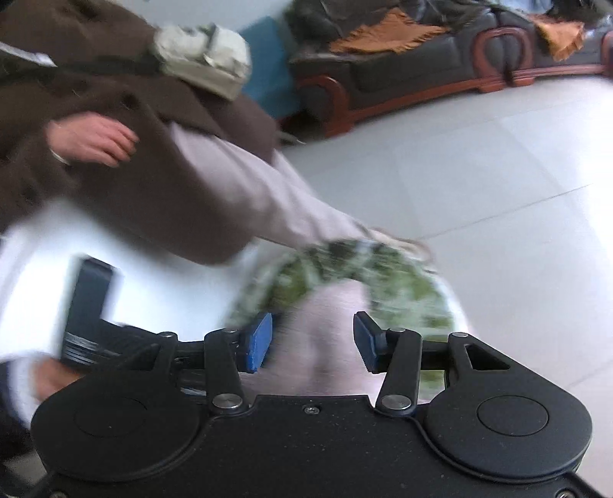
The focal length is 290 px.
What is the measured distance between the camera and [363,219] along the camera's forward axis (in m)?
1.04

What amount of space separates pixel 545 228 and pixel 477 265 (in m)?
0.28

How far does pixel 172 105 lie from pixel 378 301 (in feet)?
1.73

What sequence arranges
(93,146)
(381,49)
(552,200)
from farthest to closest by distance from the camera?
(381,49)
(552,200)
(93,146)

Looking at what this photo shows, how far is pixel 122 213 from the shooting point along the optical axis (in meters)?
0.53

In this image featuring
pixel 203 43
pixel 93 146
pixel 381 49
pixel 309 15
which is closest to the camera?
pixel 93 146

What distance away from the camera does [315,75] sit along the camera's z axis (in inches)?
49.98

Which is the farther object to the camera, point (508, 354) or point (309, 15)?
point (309, 15)

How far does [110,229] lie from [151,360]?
663 millimetres

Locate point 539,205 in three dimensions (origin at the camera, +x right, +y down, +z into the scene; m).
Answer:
(0.758, -0.163, 0.720)

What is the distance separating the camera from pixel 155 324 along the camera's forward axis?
0.62m

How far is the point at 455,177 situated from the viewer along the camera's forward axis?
0.96m

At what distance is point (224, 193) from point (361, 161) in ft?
2.83

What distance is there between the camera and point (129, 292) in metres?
0.58

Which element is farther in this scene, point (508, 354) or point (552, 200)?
point (552, 200)

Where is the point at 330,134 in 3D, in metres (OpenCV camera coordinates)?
(0.103, -0.659, 1.475)

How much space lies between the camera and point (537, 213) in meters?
0.71

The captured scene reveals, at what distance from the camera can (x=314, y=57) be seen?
3.971ft

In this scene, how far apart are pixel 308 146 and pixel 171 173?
1.19 metres

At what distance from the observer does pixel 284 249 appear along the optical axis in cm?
110.8

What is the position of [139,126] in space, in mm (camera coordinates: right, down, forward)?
(-329, -245, 437)

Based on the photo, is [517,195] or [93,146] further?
[517,195]

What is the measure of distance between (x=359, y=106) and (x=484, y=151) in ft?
2.31
